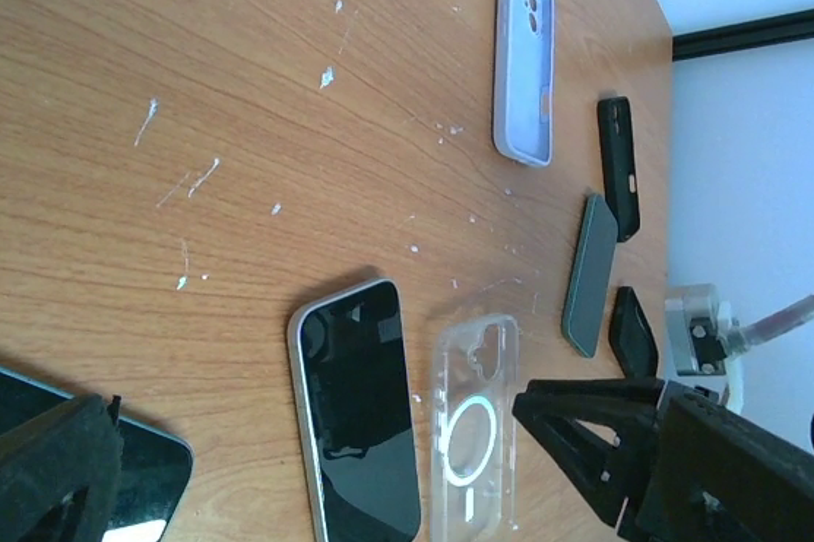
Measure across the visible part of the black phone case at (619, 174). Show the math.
True size: about 15.2 cm
Endpoints: (612, 97), (626, 240)
Apparent size = sqrt((626 - 612)^2 + (240 - 97)^2) = 144 px
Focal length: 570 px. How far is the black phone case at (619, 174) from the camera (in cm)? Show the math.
Depth = focal length * true size / apparent size = 570 * 15.2 / 144 = 60.2 cm
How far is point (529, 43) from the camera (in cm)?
44.5
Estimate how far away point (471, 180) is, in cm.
37.7
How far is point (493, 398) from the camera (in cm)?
39.5
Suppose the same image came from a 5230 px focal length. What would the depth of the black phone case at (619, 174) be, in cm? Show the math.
Depth = focal length * true size / apparent size = 5230 * 15.2 / 144 = 552.1 cm
